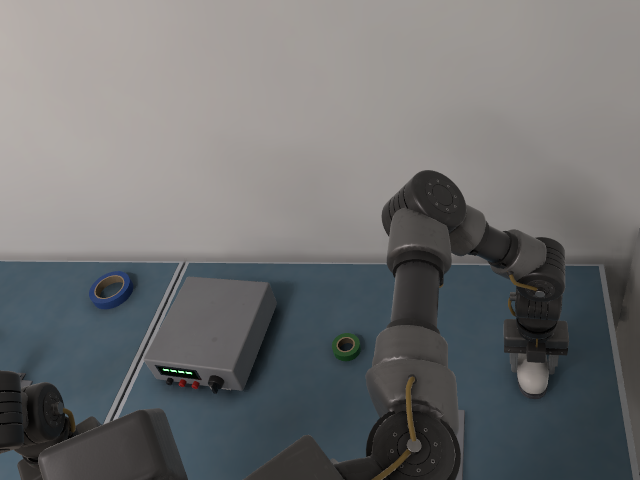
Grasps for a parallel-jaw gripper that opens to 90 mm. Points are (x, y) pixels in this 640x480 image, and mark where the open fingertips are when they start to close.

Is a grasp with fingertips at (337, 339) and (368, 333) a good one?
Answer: No

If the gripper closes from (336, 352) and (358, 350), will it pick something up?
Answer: No

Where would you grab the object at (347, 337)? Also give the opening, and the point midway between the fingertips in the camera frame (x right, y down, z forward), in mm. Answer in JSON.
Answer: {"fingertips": [[328, 354], [365, 343]], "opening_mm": 83, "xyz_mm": [60, 241, 1345]}

